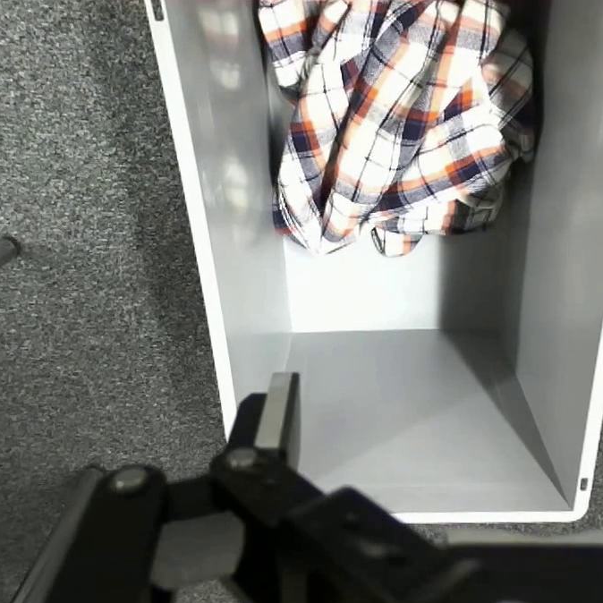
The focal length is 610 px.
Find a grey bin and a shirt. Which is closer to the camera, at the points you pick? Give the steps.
Grey bin: at (446, 342), depth ≈ 102.4 cm
Shirt: at (407, 69), depth ≈ 69.7 cm
Compare the depths: 69.7 < 102.4
Closer: shirt
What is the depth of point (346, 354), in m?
1.002
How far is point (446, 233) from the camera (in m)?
0.942
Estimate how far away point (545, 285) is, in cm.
76.1
